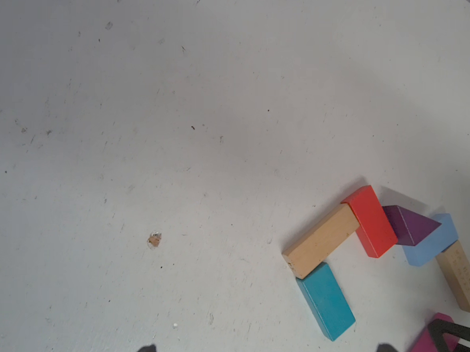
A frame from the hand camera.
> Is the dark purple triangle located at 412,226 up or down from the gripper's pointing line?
In the end effector's frame, pointing straight at the dark purple triangle located at 412,226 requires the gripper to move down.
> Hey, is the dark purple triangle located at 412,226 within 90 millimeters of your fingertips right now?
no
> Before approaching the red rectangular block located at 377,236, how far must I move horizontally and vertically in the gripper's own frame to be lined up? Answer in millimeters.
To center the red rectangular block located at 377,236 on the tool axis, the gripper moves 127 millimeters right and 63 millimeters down.
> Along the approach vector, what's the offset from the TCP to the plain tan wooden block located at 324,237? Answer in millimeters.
Approximately 138 millimeters.
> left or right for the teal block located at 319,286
Right, I think.
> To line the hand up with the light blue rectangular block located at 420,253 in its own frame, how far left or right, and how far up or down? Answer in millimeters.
It's 178 millimeters right and 86 millimeters down.
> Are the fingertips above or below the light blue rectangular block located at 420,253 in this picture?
In the picture, the fingertips are below the light blue rectangular block located at 420,253.
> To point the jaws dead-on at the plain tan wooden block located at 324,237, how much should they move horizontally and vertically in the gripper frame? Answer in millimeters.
The gripper should go 71 millimeters right and 56 millimeters down.
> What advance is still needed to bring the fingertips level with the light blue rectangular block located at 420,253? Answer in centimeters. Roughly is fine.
16 centimeters forward.
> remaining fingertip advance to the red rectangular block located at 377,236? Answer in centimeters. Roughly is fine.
Around 15 centimeters to go.
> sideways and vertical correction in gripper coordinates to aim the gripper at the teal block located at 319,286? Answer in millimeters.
To center the teal block located at 319,286 on the tool axis, the gripper moves 65 millimeters right and 88 millimeters down.
